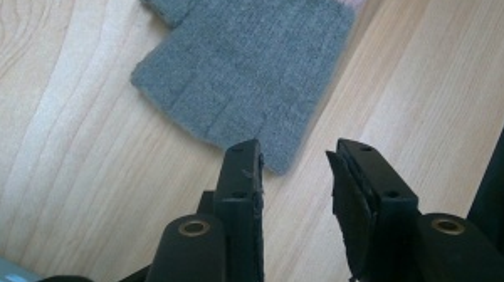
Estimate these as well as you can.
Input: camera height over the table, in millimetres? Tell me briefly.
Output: It's 194 mm up.
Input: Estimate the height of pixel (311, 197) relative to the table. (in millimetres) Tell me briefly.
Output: Its height is 0 mm.
